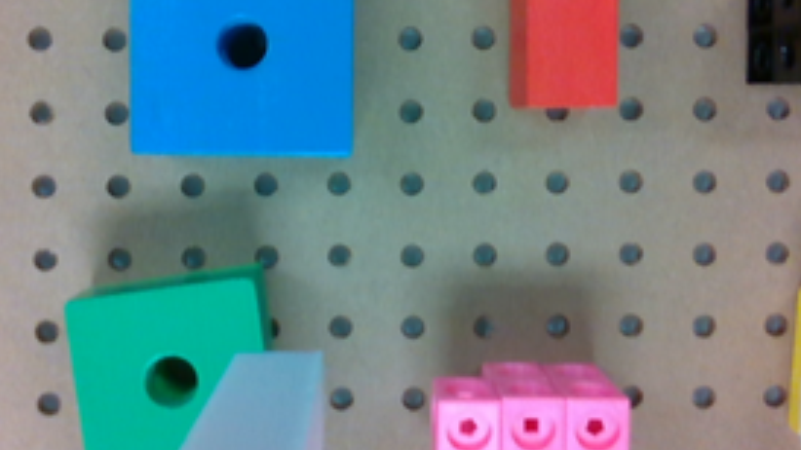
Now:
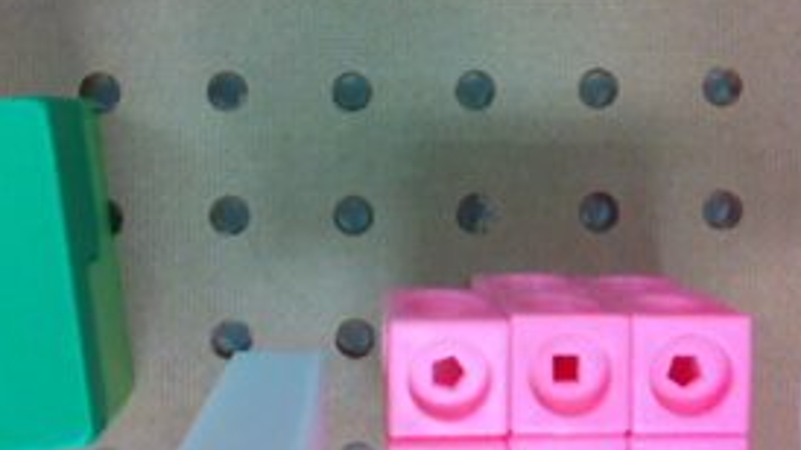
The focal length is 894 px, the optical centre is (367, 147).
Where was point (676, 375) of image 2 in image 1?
[591, 429]
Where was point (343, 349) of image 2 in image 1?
[406, 404]
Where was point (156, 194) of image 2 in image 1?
[299, 315]
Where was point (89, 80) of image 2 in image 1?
[260, 250]
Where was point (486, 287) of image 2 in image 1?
[490, 373]
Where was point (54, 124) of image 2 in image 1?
[257, 289]
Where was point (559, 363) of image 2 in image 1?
[528, 422]
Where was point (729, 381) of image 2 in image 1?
[618, 433]
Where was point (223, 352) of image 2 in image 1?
[336, 405]
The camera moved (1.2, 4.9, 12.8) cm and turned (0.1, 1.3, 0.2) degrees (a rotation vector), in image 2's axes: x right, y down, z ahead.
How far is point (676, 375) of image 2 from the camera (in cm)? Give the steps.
Match in image 1: (591, 429)
Lens distortion: small
Corrected for the turn = (591, 429) rotated by (-0.1, -1.3, -0.2) degrees = (571, 428)
Shift in x = 571 − 676 = -105 px
Pixels from centre = 571 − 367 = 204 px
Depth = (focal length × move right − pixels from centre × move ahead) ÷ shift = (894 × 1.2 − 204 × 12.8) ÷ (-105) = (1072.8 − 2611.2) ÷ (-105) = -1538.4 ÷ (-105) = 14.7 cm
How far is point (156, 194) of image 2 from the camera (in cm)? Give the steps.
Match in image 1: (299, 315)
Lens distortion: small
Corrected for the turn = (299, 315) rotated by (-0.1, -1.3, -0.2) degrees = (279, 317)
Shift in x = 279 − 156 = 123 px
Pixels from centre = 279 − 367 = -88 px
Depth = (focal length × move right − pixels from centre × move ahead) ÷ shift = (894 × 1.2 − (-88) × 12.8) ÷ 123 = (1072.8 − (-1126.4)) ÷ 123 = 2199.2 ÷ 123 = 17.9 cm
